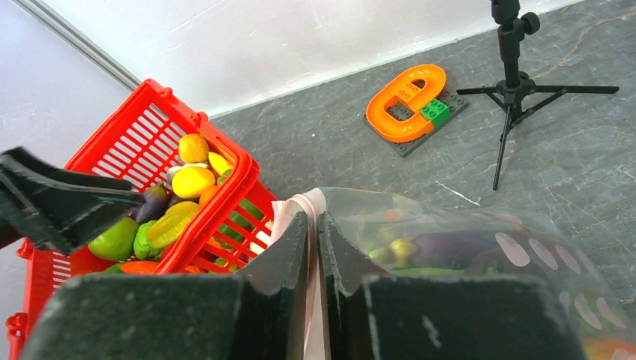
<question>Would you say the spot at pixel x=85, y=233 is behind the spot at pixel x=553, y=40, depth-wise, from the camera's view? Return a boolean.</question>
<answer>False</answer>
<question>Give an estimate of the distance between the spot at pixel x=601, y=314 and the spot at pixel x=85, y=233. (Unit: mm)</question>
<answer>The distance of the spot at pixel x=601, y=314 from the spot at pixel x=85, y=233 is about 489 mm.</answer>
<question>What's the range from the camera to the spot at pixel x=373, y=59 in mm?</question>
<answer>The spot at pixel x=373, y=59 lies at roughly 668 mm from the camera.</answer>
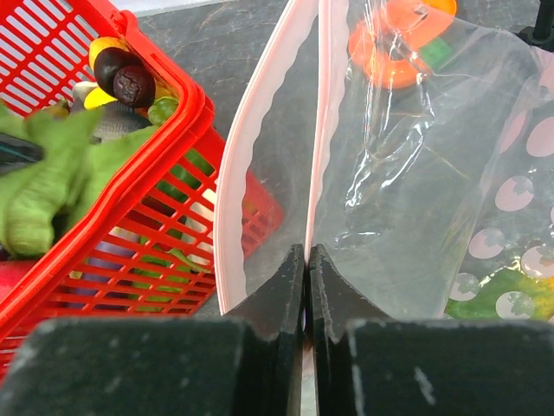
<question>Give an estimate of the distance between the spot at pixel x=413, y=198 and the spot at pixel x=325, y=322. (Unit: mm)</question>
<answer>The distance of the spot at pixel x=413, y=198 from the spot at pixel x=325, y=322 is about 223 mm.</answer>
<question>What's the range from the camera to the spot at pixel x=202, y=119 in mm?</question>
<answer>The spot at pixel x=202, y=119 lies at roughly 260 mm from the camera.</answer>
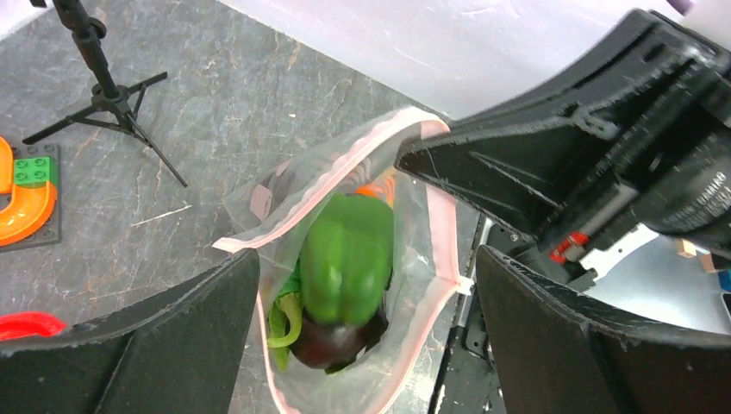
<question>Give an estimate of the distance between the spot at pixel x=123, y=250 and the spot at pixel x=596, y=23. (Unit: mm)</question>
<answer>The distance of the spot at pixel x=123, y=250 from the spot at pixel x=596, y=23 is about 658 mm.</answer>
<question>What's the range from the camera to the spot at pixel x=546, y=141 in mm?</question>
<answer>The spot at pixel x=546, y=141 lies at roughly 162 mm from the camera.</answer>
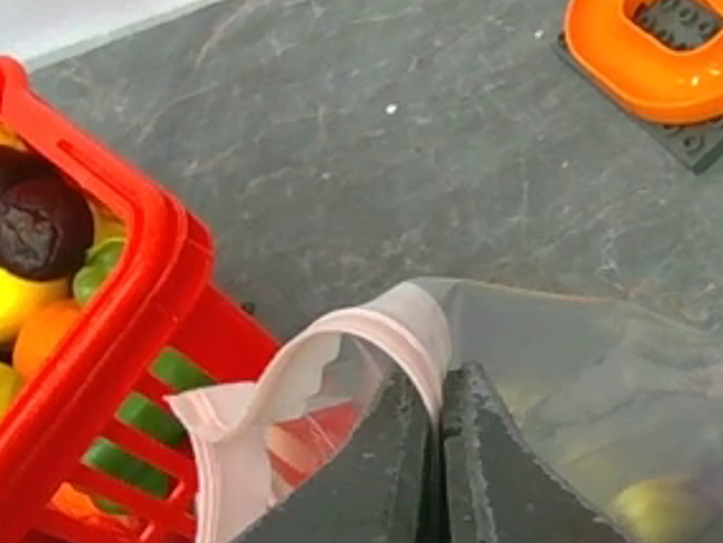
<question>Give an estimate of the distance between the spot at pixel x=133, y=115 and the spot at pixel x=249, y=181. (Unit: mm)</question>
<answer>The distance of the spot at pixel x=133, y=115 from the spot at pixel x=249, y=181 is about 161 mm.</answer>
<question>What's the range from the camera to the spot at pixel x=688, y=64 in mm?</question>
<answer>The spot at pixel x=688, y=64 lies at roughly 502 mm from the camera.</answer>
